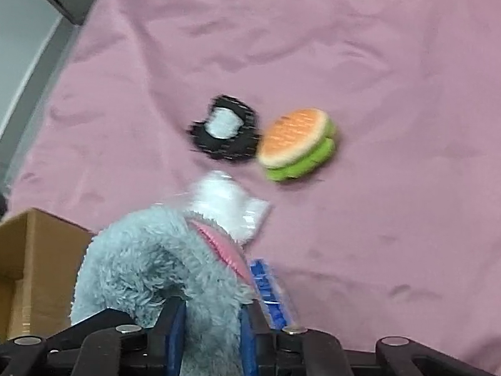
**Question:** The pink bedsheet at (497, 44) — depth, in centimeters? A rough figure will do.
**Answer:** 30 cm

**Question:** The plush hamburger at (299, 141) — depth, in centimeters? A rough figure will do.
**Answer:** 33 cm

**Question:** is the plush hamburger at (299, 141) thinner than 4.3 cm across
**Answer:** no

